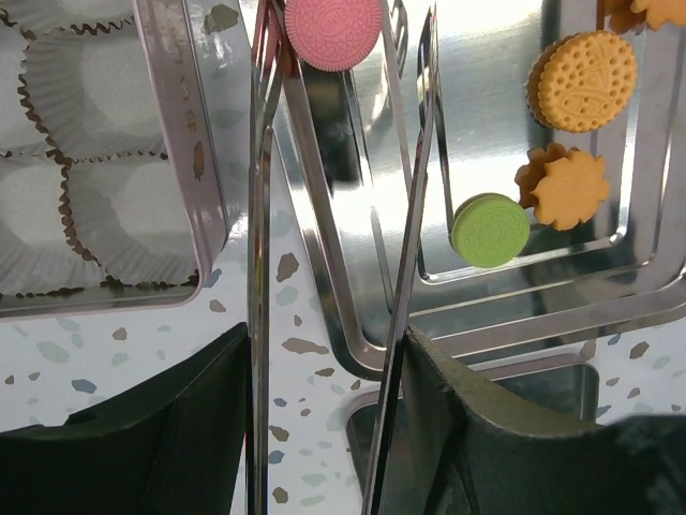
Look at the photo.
How far in front of the end effector tip, along its axis, is the green cookie @ <491, 229> (inches)? No need to be exact. -> 4
How far in front of the end effector tip, along its axis, is the paper cup @ <91, 102> (inches)? No need to be exact. -> 4
How far in front of the end effector tip, along its axis, is the box @ <172, 140> (inches)? No need to be exact. -> 3
How far in front of the end effector tip, along its axis, is the orange cookies @ <582, 81> (inches)? No need to be exact. -> 5
How far in front of the end effector tip, along its axis, is the pink cookie @ <332, 33> (inches)? No need to be exact. -> 5
Horizontally speaking, is the paper cup @ <91, 102> right of the tool tip? (Y/N) -> N
can u tell if the orange cookies @ <582, 81> is left or right of gripper -> right
